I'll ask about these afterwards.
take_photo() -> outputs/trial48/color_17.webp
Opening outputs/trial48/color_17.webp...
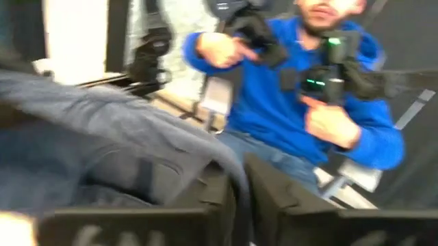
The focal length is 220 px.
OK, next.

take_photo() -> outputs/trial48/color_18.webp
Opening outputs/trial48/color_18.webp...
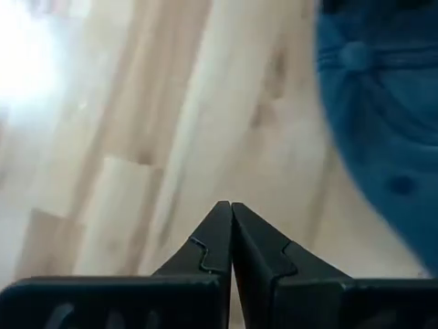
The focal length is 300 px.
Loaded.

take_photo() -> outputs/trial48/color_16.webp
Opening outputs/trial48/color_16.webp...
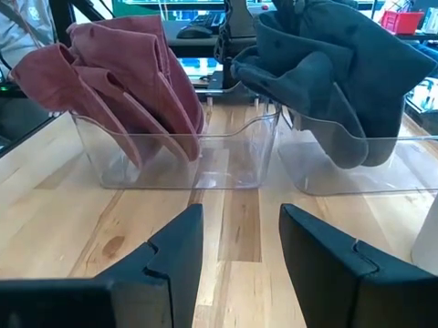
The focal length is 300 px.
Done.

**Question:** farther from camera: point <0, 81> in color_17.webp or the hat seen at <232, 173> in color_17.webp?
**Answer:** Point <0, 81> in color_17.webp is further away.

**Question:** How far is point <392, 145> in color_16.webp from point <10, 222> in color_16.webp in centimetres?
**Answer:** Close to 45.9 cm.

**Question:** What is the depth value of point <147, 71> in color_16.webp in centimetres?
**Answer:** Around 30.5 cm.

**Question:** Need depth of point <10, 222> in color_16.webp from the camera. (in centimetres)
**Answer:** Close to 33.6 cm.

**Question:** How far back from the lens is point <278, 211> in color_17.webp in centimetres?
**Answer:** It's roughly 6.5 cm from the lens.

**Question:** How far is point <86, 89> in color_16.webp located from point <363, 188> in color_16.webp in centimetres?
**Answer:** Somewhere around 36.5 cm.

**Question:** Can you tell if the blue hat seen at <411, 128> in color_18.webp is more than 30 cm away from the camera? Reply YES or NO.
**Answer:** NO.

